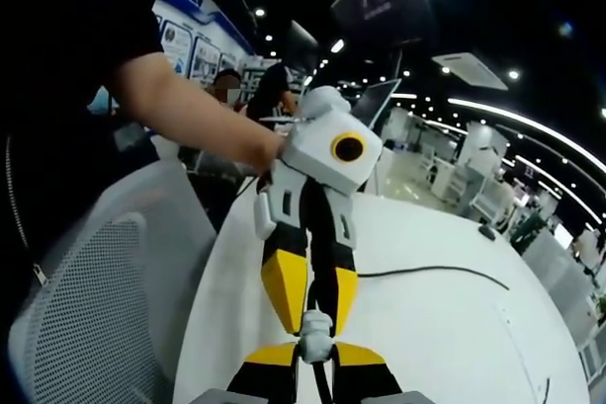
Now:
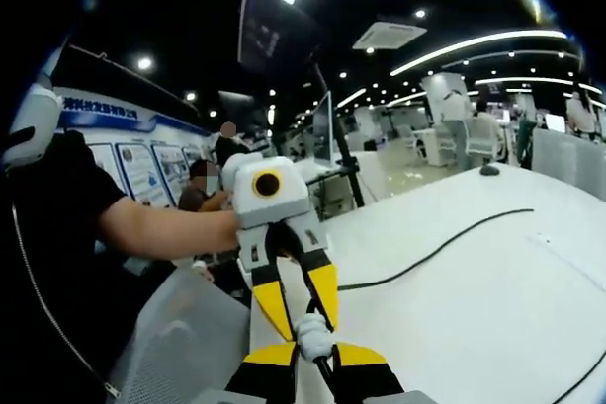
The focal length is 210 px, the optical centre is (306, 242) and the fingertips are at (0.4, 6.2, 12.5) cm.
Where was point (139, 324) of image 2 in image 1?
[98, 205]
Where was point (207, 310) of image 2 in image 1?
[175, 216]
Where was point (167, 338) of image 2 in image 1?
[119, 228]
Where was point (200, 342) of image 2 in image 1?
[153, 244]
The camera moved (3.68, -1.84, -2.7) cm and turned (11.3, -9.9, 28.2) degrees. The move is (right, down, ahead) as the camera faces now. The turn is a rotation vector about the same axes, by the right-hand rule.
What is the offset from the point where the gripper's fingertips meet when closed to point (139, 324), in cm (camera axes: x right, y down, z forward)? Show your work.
In image 1: (98, 205)
Lens distortion: too large to triangulate
Depth ≈ 20.4 cm
Right of the camera ≈ -22.9 cm
Down from the camera ≈ 11.3 cm
From the fingertips = (right, down, depth) − fingertips = (-22.9, 11.3, 20.4) − (0.4, 6.2, 12.5) = (-23.3, 5.1, 7.9) cm
Would the fingertips close on that exact spot? no
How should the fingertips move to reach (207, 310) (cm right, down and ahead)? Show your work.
In image 1: (175, 216)
Lens distortion: too large to triangulate
Depth ≈ 31.1 cm
Right of the camera ≈ -16.6 cm
Down from the camera ≈ 11.5 cm
From the fingertips = (right, down, depth) − fingertips = (-16.6, 11.5, 31.1) − (0.4, 6.2, 12.5) = (-17.0, 5.3, 18.6) cm
Would the fingertips close on that exact spot? no
